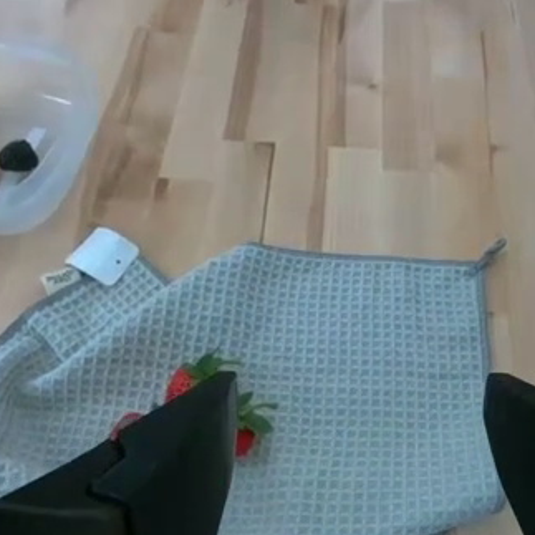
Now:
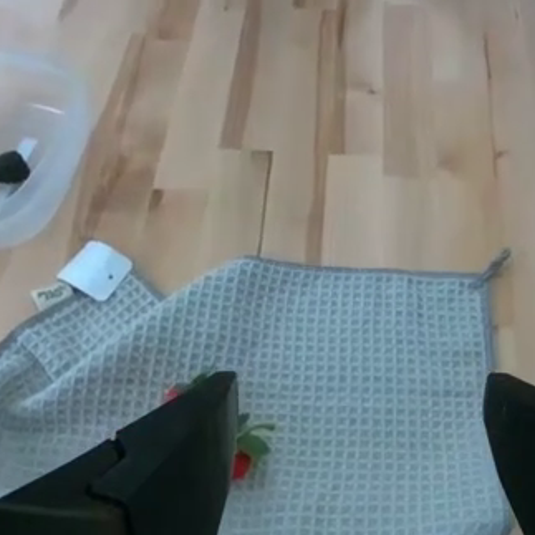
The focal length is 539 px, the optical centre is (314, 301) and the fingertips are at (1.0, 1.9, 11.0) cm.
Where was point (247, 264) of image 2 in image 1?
[251, 250]
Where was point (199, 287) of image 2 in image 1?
[204, 272]
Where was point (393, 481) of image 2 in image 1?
[391, 458]
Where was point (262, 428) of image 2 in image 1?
[265, 407]
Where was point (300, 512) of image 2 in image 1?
[302, 487]
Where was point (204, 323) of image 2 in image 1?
[209, 307]
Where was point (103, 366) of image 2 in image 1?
[111, 348]
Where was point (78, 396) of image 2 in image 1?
[87, 376]
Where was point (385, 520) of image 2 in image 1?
[383, 495]
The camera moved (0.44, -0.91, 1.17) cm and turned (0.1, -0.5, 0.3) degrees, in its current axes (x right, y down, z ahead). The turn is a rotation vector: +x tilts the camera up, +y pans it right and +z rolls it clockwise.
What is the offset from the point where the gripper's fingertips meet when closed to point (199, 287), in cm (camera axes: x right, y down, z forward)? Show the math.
Same point in image 1: (204, 272)
Lens distortion: small
Without the rotation = (204, 272) rotated by (-0.1, 0.5, -0.3) degrees = (209, 274)
Parallax in y = 274 - 287 = -13 px
Pixels from centre = 274 - 301 = -27 px
Depth = (focal length * move down - pixels from centre * move ahead) / parallax = (539 * (-0.91) - (-27) * 1.17) / (-13) = (-490.49 - (-31.59)) / (-13) = -458.9 / (-13) = 35.3 cm
Right of the camera = (x - centre x) * depth / focal length = (199 - 314) * 35.3 / 539 = -7.5 cm
Down from the camera = (y - centre y) * depth / focal length = (287 - 301) * 35.3 / 539 = -0.9 cm
From the fingertips = (right, down, depth) - fingertips = (-7.5, -0.9, 35.3) - (1.0, 1.9, 11.0) = (-8.5, -2.8, 24.3) cm
Would the fingertips close on that exact spot? no
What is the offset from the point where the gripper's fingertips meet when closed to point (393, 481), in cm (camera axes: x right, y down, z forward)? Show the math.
Same point in image 1: (391, 458)
Lens distortion: small
Without the rotation = (391, 458) rotated by (-0.1, 0.5, -0.3) degrees = (397, 459)
Parallax in y = 459 - 481 = -22 px
Pixels from centre = 459 - 301 = 158 px
Depth = (focal length * move down - pixels from centre * move ahead) / parallax = (539 * (-0.91) - 158 * 1.17) / (-22) = (-490.49 - 184.86) / (-22) = -675.35 / (-22) = 30.7 cm
Right of the camera = (x - centre x) * depth / focal length = (393 - 314) * 30.7 / 539 = 4.5 cm
Down from the camera = (y - centre y) * depth / focal length = (481 - 301) * 30.7 / 539 = 10.3 cm
From the fingertips = (right, down, depth) - fingertips = (4.5, 10.3, 30.7) - (1.0, 1.9, 11.0) = (3.5, 8.4, 19.7) cm
Would the fingertips close on that exact spot? no
